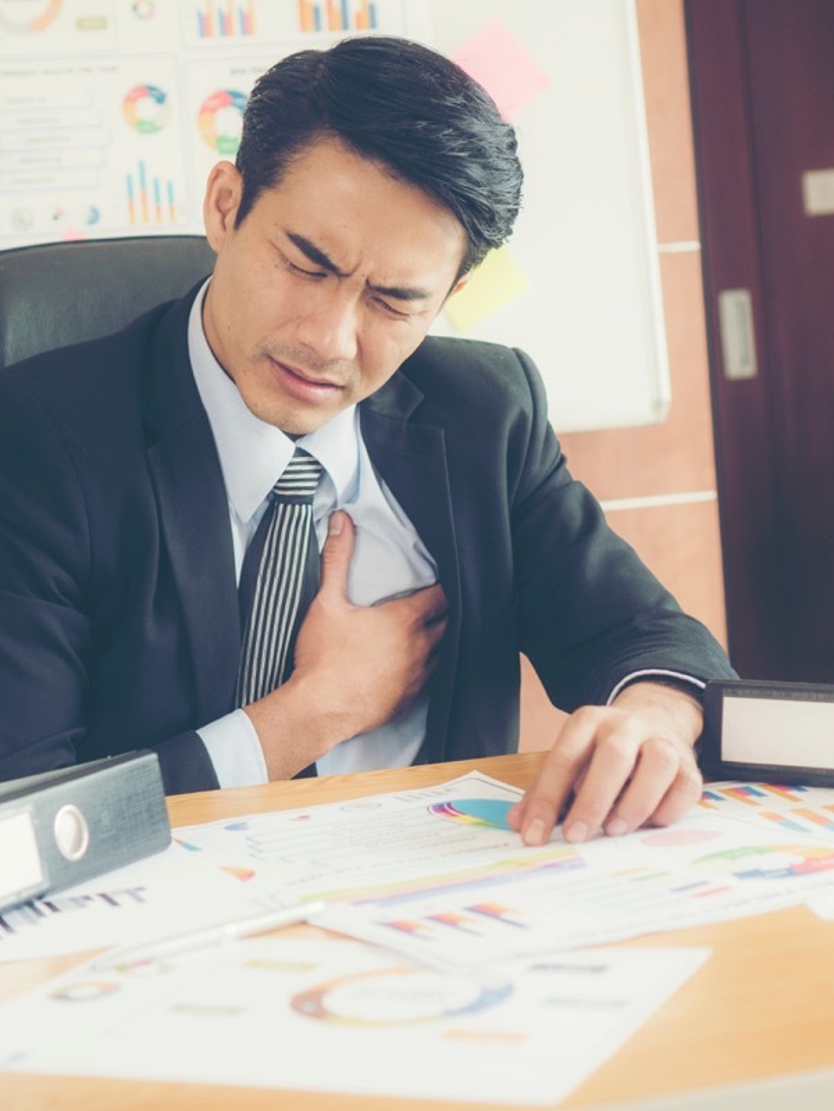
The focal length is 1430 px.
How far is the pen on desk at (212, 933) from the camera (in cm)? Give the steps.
Opposite edges: (97, 964), (324, 908)
Actual size ≈ 11.3 cm
Size in pixels = √((324 − 97)² + (964 − 908)²) = 234 px
Distance from the camera = focal length × actual size ÷ size in pixels = 1430 × 11.3 ÷ 234 = 69.1 cm
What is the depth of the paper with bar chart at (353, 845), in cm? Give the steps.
Opposite edges: (196, 853), (520, 791)
Actual size ≈ 19.5 cm
Size in pixels = √((520 − 196)² + (853 − 791)²) = 330 px
Distance from the camera = focal length × actual size ÷ size in pixels = 1430 × 19.5 ÷ 330 = 84.5 cm
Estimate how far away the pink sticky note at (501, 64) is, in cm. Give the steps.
Opposite edges: (473, 34), (533, 101)
Actual size ≈ 15.0 cm
Size in pixels = √((533 − 473)² + (101 − 34)²) = 90 px
Distance from the camera = focal length × actual size ÷ size in pixels = 1430 × 15.0 ÷ 90 = 238.3 cm
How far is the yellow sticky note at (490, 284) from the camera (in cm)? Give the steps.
Opposite edges: (452, 326), (517, 262)
Actual size ≈ 15.4 cm
Size in pixels = √((517 − 452)² + (326 − 262)²) = 91 px
Distance from the camera = focal length × actual size ÷ size in pixels = 1430 × 15.4 ÷ 91 = 242.0 cm
